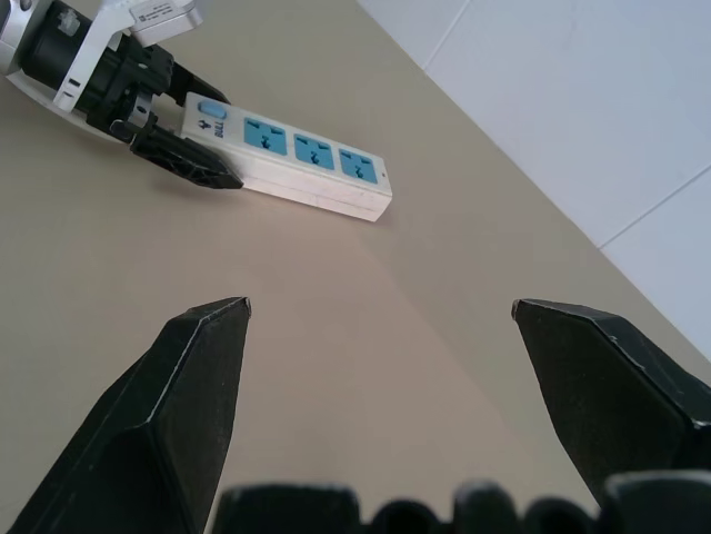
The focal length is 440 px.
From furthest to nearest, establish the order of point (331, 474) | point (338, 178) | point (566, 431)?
point (338, 178) → point (331, 474) → point (566, 431)

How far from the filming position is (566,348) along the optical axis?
0.082 m

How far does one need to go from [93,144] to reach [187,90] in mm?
80

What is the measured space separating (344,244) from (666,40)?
0.505 metres

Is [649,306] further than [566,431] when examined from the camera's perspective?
Yes

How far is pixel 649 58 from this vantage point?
0.554 m

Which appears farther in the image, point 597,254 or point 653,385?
point 597,254

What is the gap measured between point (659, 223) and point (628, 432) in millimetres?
649

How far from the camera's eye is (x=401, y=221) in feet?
1.413

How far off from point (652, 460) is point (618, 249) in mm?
664

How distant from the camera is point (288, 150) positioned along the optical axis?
343 mm

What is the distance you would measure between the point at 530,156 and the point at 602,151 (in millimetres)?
102

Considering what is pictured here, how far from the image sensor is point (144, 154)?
278 mm

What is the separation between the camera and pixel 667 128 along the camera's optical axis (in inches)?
21.98

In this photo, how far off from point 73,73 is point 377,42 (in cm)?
54.9

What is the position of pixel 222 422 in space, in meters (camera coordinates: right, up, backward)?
(-0.025, -0.031, -0.085)

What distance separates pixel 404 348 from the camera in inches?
12.94

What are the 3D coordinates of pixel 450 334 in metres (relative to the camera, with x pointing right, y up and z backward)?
(0.084, -0.058, -0.365)

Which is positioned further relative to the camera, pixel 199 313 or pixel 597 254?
pixel 597 254

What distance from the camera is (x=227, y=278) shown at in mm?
287

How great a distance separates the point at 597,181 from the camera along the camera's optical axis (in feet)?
2.057

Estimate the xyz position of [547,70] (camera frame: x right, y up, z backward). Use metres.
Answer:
(0.290, 0.284, -0.638)

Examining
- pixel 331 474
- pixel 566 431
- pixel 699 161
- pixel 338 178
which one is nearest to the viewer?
pixel 566 431
